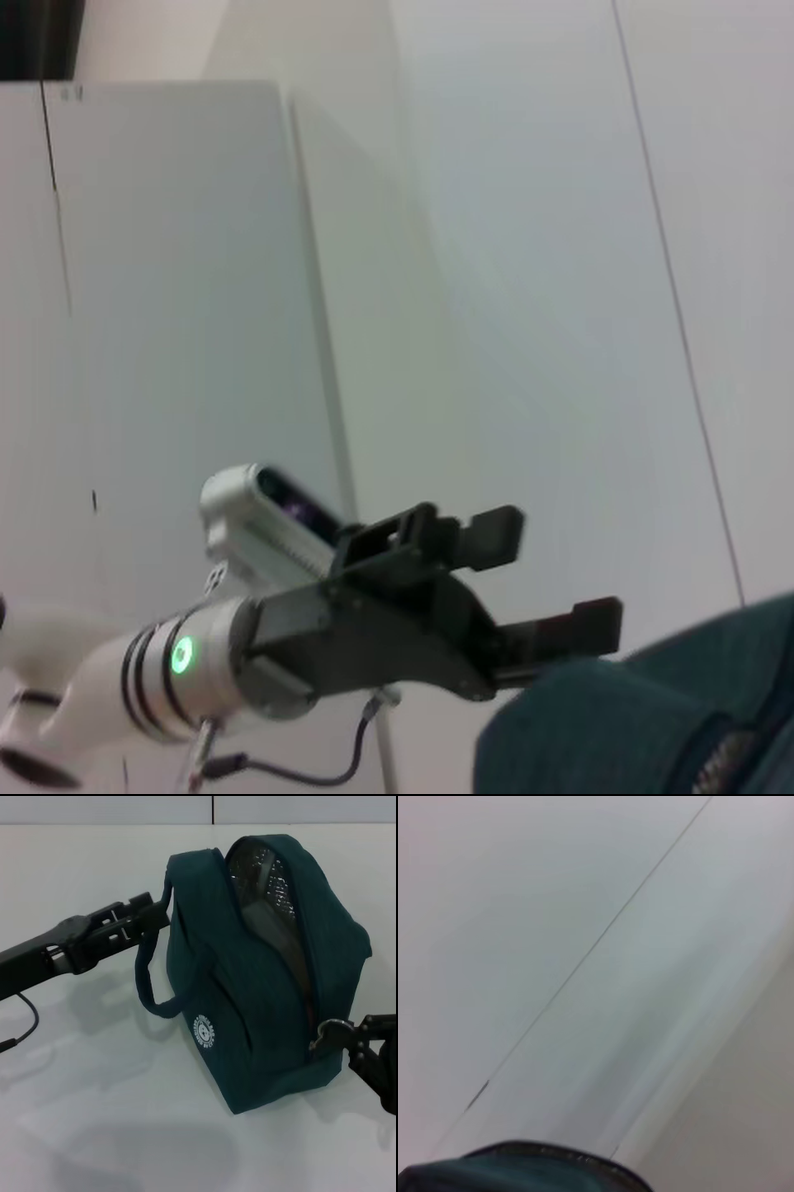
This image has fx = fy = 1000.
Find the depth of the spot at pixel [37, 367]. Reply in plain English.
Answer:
By my estimate, the spot at pixel [37, 367] is 1.468 meters from the camera.
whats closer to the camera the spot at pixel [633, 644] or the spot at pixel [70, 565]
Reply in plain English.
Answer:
Weighing the spot at pixel [633, 644] against the spot at pixel [70, 565] for camera distance, the nearer is the spot at pixel [633, 644].
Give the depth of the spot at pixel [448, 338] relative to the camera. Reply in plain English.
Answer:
The distance from the camera to the spot at pixel [448, 338] is 1.160 meters.
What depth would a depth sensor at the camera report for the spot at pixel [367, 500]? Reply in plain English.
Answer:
The spot at pixel [367, 500] has a depth from the camera of 1.465 meters.
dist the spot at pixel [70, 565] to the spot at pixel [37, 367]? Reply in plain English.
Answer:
The spot at pixel [37, 367] lies at a distance from the spot at pixel [70, 565] of about 0.291 meters.
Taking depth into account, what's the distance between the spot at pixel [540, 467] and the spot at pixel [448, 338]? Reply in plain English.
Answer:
From the spot at pixel [540, 467] to the spot at pixel [448, 338] it is 0.225 meters.
